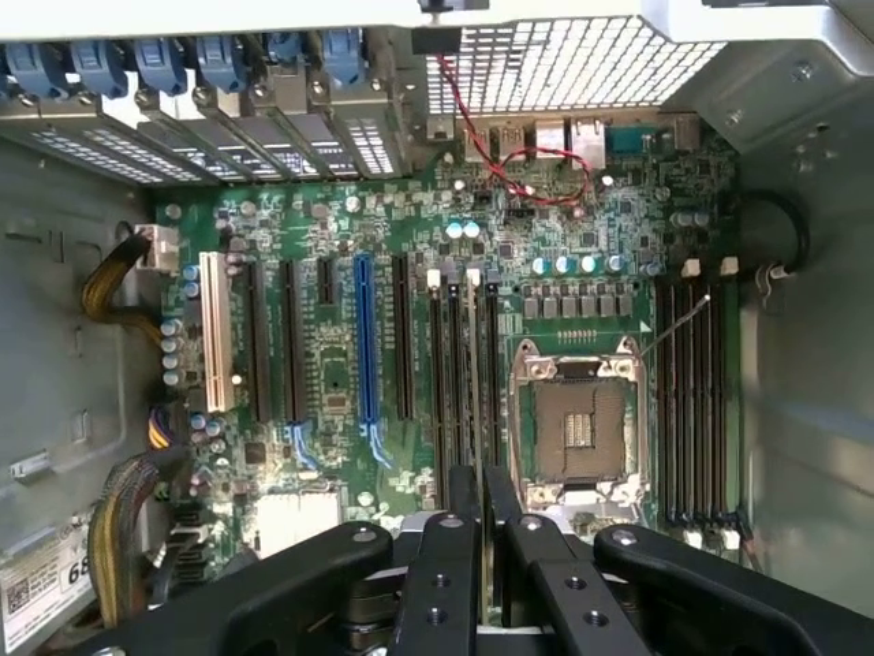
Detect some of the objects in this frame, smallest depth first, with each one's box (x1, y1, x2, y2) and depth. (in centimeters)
- blue plastic clip: [322, 29, 366, 86]; 17.2 cm
- blue plastic clip: [197, 36, 249, 93]; 17.2 cm
- blue plastic clip: [5, 44, 70, 100]; 17.2 cm
- blue plastic clip: [134, 37, 187, 96]; 17.2 cm
- blue plastic clip: [71, 41, 128, 98]; 17.3 cm
- blue plastic clip: [266, 31, 302, 64]; 17.6 cm
- red wire: [437, 55, 591, 206]; 21.0 cm
- black yellow cable bundle: [87, 444, 188, 627]; 22.5 cm
- black yellow cable bundle: [81, 234, 161, 344]; 23.2 cm
- beige expansion slot: [199, 253, 234, 411]; 28.6 cm
- black memory slot: [392, 254, 414, 420]; 29.1 cm
- black expansion slot: [317, 257, 336, 305]; 29.2 cm
- black memory slot: [242, 262, 272, 422]; 29.2 cm
- blue expansion slot: [354, 254, 391, 469]; 29.3 cm
- black memory slot: [711, 284, 729, 517]; 29.3 cm
- black memory slot: [280, 261, 307, 422]; 29.6 cm
- black memory slot: [483, 284, 501, 465]; 29.7 cm
- black memory slot: [447, 284, 470, 465]; 29.9 cm
- black memory slot: [429, 288, 449, 508]; 30.0 cm
- green motherboard: [157, 127, 740, 569]; 30.1 cm

